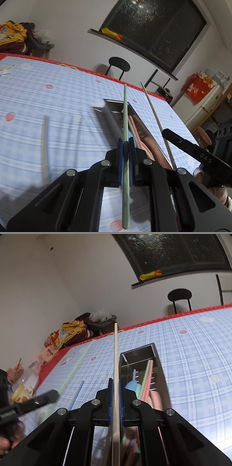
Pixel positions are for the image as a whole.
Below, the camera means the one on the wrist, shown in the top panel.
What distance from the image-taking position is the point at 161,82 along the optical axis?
1.611 meters

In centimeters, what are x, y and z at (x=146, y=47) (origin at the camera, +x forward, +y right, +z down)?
(125.5, 40.1, -93.3)

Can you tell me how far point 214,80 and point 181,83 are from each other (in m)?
0.663

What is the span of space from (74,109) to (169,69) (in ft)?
5.958

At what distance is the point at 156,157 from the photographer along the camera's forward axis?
0.839 ft

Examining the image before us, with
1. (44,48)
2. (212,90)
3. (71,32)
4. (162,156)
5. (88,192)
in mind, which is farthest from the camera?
(212,90)

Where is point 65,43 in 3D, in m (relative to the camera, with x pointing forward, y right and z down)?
(0.871, -0.538, -0.749)

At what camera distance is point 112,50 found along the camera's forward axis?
1.089m

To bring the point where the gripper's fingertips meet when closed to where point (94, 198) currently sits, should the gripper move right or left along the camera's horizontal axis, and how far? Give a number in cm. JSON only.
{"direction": "left", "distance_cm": 2.3}

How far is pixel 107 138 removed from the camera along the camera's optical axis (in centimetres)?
25.8

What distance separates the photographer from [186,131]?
1.814 feet

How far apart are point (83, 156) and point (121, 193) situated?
0.334 ft

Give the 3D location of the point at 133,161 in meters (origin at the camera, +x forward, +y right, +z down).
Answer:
(0.082, 0.013, 0.037)

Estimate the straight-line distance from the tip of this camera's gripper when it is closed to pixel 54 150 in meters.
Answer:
0.135

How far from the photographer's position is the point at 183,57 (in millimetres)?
1432

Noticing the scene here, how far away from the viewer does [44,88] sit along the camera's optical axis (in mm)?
266

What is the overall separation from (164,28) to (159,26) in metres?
0.083

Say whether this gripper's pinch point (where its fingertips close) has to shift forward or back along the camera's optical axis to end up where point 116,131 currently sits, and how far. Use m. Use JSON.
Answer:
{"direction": "forward", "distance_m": 0.122}

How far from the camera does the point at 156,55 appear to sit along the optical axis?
4.536 feet

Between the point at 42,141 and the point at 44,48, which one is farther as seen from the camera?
the point at 44,48

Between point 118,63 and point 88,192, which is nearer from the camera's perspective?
point 88,192

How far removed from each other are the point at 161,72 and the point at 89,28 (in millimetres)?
1186

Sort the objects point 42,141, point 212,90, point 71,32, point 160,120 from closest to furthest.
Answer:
point 42,141, point 160,120, point 71,32, point 212,90

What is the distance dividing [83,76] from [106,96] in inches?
5.50

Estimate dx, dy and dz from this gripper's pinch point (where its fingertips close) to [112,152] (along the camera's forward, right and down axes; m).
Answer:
(-0.033, -0.014, 0.001)

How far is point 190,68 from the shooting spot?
1.506 metres

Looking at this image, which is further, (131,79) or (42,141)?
(131,79)
